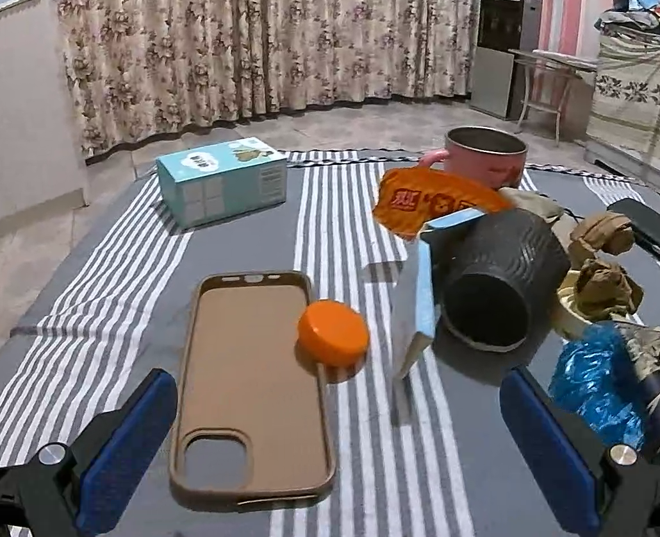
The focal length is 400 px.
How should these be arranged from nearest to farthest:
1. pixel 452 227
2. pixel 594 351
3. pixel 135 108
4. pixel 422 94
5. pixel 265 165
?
pixel 594 351 < pixel 452 227 < pixel 265 165 < pixel 135 108 < pixel 422 94

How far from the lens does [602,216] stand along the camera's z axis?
10.38 inches

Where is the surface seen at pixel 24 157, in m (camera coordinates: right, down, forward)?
(-1.232, -0.438, 1.198)

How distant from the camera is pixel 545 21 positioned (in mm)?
2145

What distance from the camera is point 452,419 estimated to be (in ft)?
0.60

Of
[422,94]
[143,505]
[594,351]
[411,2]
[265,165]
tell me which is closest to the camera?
[143,505]

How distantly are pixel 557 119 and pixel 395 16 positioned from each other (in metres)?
1.27

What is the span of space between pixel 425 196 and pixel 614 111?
7.208 ft

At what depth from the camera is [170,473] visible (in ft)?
0.48

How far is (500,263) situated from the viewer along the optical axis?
195mm

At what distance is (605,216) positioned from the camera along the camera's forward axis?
0.26m

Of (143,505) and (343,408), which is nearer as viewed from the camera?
(143,505)

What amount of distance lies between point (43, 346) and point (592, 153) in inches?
98.80

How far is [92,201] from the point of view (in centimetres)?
147.1

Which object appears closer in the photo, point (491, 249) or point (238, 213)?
point (491, 249)

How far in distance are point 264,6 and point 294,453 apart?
7.681ft

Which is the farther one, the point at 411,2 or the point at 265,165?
the point at 411,2

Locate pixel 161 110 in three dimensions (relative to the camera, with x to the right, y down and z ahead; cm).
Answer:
(-94.4, -88.0, 195.1)

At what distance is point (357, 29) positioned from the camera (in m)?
2.23

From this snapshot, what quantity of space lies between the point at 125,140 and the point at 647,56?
112.51 inches

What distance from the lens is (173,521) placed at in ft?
0.44

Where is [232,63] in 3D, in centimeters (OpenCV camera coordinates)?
(-55.2, -115.0, 198.1)

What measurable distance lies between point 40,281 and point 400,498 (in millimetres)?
1310
